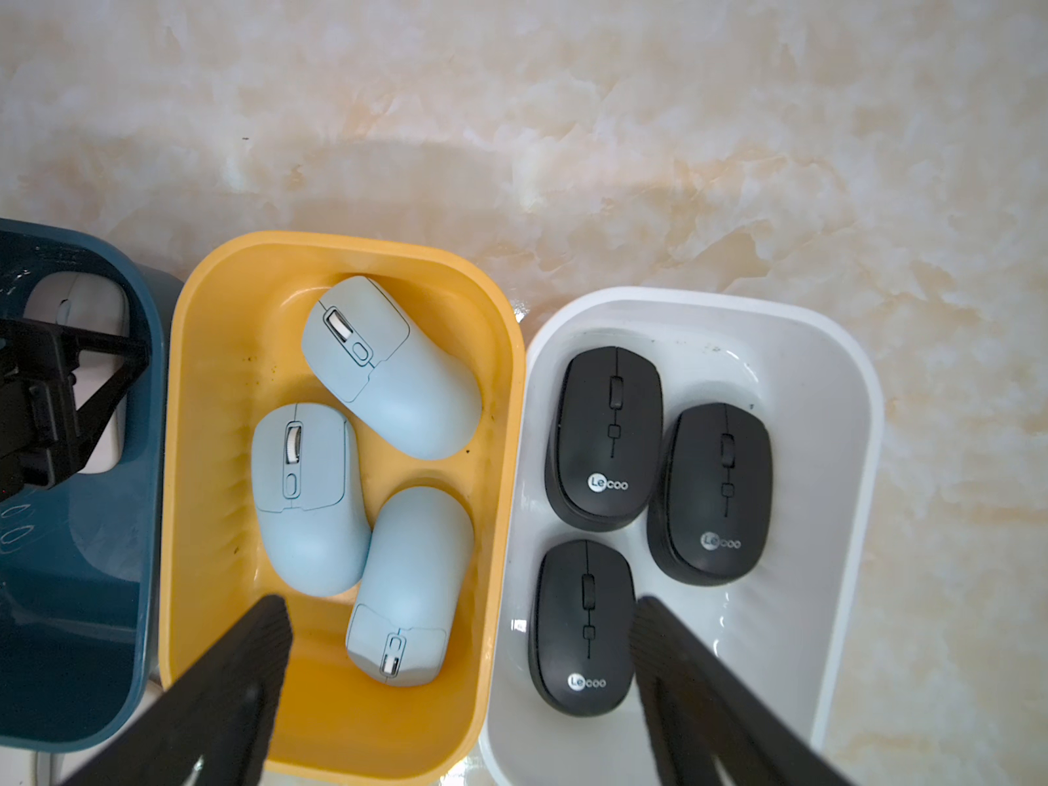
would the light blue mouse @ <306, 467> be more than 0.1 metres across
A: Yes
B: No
B
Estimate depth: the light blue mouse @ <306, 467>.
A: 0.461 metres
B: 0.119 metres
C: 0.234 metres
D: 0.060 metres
C
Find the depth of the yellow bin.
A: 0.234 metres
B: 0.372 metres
A
